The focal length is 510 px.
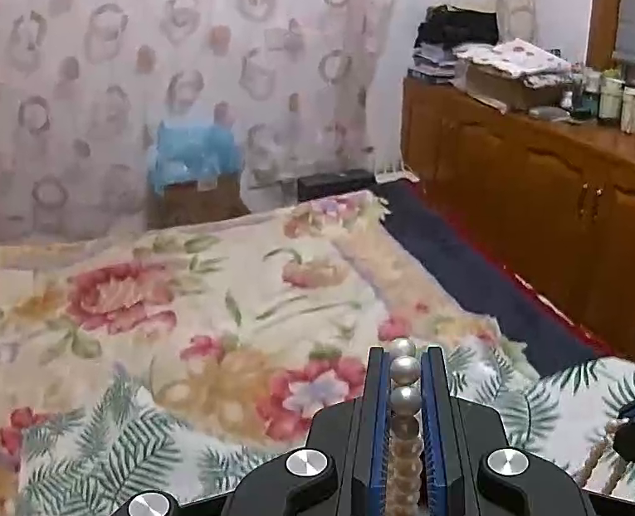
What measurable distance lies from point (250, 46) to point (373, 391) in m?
2.040

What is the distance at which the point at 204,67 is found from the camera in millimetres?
1905

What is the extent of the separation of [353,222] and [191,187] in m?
0.735

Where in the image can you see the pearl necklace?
(404, 422)

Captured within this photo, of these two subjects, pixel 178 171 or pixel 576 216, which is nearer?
pixel 576 216

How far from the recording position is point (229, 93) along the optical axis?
1986mm

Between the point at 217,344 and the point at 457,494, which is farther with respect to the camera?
the point at 217,344

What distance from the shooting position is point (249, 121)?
2.060 meters

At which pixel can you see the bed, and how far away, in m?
(175, 335), 1.004 m

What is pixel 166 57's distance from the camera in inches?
71.96

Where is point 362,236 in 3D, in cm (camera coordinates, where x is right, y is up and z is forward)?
(11.9, 5.6, 135.7)

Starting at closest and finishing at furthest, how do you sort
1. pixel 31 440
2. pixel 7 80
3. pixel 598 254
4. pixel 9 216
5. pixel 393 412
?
1. pixel 393 412
2. pixel 31 440
3. pixel 598 254
4. pixel 7 80
5. pixel 9 216

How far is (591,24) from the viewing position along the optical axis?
1.637m

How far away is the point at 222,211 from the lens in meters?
1.883

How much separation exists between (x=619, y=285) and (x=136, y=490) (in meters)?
1.406

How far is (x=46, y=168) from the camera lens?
1.801 metres

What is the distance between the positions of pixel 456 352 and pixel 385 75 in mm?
1628

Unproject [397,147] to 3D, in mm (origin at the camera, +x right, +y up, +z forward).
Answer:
(372, 526, 2369)

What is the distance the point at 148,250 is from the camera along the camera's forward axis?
1.282 m
